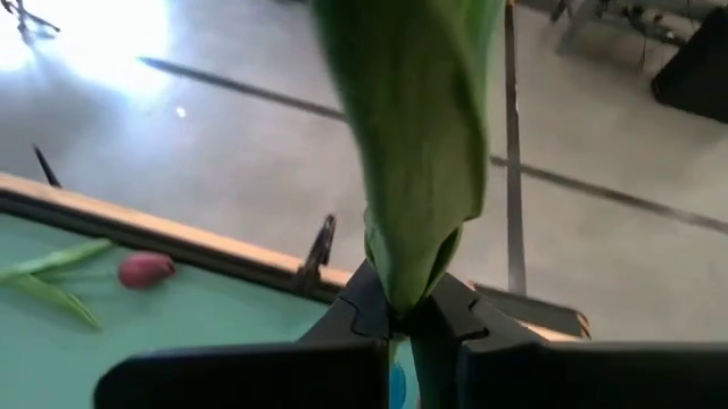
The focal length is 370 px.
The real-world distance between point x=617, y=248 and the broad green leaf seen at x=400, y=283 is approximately 2.00 meters.
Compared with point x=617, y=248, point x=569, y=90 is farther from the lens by 0.81 meters.
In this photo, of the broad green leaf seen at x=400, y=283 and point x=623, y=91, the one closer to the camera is the broad green leaf seen at x=400, y=283.
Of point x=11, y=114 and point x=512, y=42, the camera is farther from point x=512, y=42.
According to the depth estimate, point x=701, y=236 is 1.86 meters from the camera.
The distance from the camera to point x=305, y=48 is 2.21 meters.
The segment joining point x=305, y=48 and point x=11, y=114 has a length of 1.41 meters.
